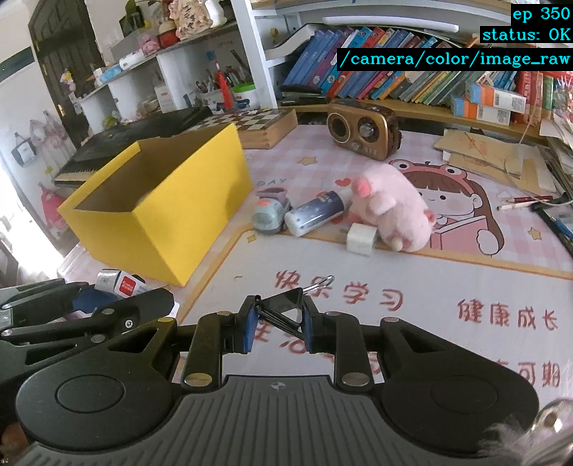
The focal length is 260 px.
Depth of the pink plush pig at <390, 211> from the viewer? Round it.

about 0.26 m

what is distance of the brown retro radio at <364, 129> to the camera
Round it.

about 0.40 m

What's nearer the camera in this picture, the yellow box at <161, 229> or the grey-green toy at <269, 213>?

the yellow box

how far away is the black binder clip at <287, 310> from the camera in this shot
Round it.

about 0.13 m

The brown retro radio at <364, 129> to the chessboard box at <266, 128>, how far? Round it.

about 0.21 m

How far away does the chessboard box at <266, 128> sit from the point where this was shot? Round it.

about 0.52 m

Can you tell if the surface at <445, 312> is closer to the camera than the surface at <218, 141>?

yes

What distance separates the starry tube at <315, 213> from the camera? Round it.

about 0.32 m

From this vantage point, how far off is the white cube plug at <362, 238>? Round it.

about 0.28 m

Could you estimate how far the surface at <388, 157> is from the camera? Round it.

about 0.43 m

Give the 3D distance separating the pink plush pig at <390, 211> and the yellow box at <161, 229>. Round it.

about 0.24 m

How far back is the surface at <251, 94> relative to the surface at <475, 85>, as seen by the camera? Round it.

about 0.33 m

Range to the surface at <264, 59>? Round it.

about 0.55 m

